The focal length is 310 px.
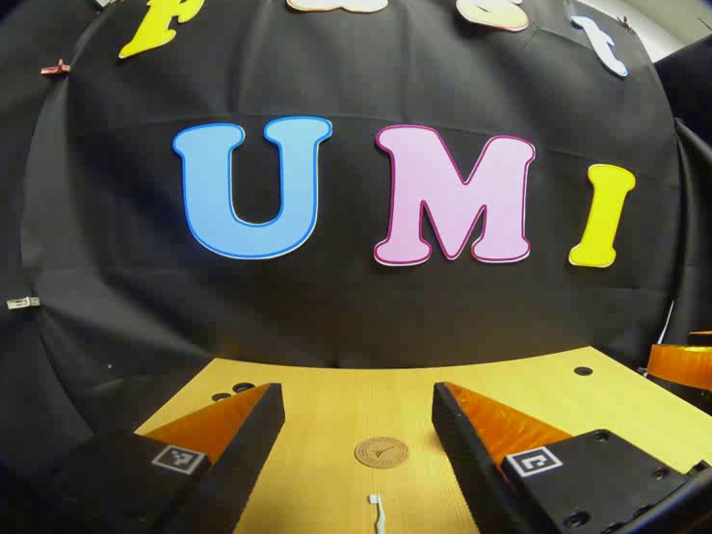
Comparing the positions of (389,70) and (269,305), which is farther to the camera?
(269,305)

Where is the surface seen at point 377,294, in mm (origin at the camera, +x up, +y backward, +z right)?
(-65, -637, 44)

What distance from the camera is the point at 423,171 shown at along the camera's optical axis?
21.98 inches

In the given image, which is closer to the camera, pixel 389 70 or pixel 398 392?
pixel 389 70

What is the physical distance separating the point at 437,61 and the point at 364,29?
0.585ft

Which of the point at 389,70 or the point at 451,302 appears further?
the point at 451,302

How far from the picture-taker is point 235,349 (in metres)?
0.692

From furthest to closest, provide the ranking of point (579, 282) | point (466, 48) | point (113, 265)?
point (579, 282) > point (113, 265) > point (466, 48)

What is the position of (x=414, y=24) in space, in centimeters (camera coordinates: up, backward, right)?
(60.1, -46.7, 12.8)

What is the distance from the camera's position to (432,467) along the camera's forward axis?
391mm

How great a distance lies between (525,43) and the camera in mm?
460

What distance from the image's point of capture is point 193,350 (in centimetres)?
69.0

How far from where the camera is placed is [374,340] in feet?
2.241

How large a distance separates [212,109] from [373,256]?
0.485 meters

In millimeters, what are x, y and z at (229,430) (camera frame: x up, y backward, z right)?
(-74, -99, -50)

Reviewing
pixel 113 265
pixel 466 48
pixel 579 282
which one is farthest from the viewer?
pixel 579 282

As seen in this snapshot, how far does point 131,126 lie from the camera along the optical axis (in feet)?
1.615

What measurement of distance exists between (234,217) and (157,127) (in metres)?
0.305

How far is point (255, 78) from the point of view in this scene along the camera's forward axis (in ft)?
1.616

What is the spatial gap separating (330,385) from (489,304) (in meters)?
0.416

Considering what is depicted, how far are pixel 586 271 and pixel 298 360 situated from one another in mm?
757

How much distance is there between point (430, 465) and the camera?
397 mm

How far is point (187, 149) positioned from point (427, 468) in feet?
2.611
